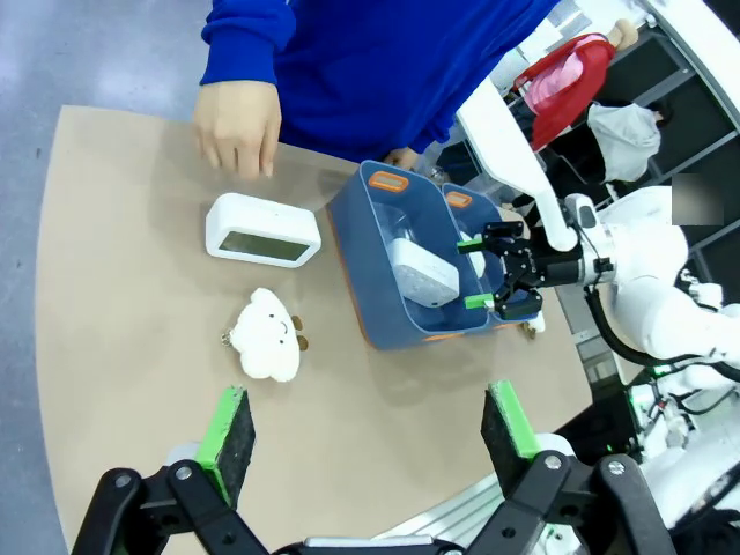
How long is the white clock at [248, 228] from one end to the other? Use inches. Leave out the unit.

5.6

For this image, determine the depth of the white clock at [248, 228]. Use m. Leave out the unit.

0.452

